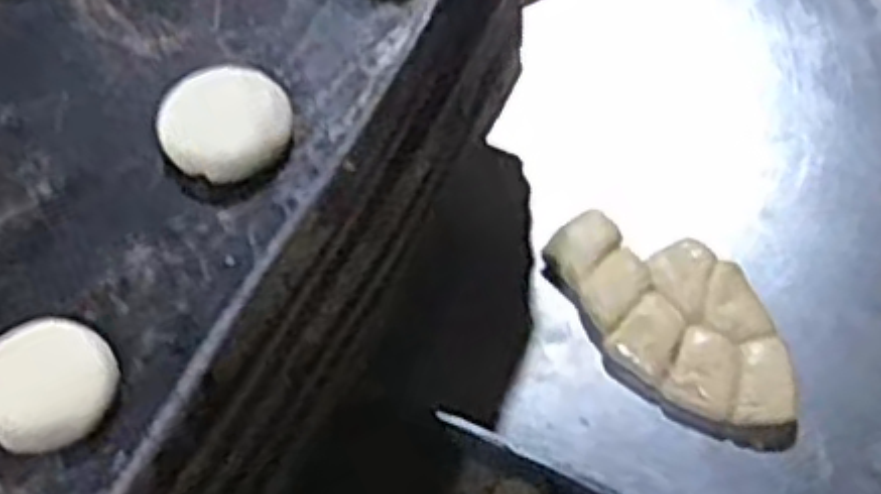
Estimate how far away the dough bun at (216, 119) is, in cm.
61.8
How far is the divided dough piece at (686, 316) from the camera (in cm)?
81.0
